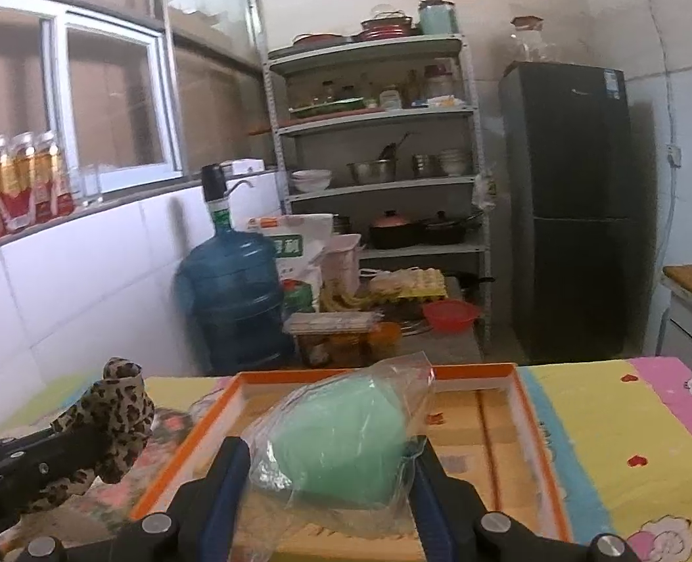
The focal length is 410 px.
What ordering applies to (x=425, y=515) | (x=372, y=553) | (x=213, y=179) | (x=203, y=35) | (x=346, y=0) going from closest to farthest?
(x=425, y=515) < (x=372, y=553) < (x=213, y=179) < (x=203, y=35) < (x=346, y=0)

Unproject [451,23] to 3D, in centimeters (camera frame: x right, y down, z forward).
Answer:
(51.8, -128.0, 163.8)

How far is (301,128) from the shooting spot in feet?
6.271

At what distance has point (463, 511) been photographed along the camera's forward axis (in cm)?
7.7

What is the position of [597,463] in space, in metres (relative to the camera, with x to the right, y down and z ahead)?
(0.212, 0.142, 0.261)

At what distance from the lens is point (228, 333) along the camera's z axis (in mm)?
1105

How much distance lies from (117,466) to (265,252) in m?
0.936

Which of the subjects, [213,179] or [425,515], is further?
[213,179]

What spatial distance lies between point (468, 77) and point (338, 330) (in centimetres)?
140.8

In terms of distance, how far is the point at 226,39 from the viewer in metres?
1.739

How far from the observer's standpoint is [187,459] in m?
0.311

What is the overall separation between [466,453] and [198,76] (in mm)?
1760

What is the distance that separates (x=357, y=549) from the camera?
22.6 cm

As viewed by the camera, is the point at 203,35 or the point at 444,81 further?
the point at 444,81

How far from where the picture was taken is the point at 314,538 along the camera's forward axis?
238 mm

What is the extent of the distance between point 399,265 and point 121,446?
6.643 feet

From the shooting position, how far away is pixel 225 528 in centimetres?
8.2

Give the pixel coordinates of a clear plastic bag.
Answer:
(340, 445)
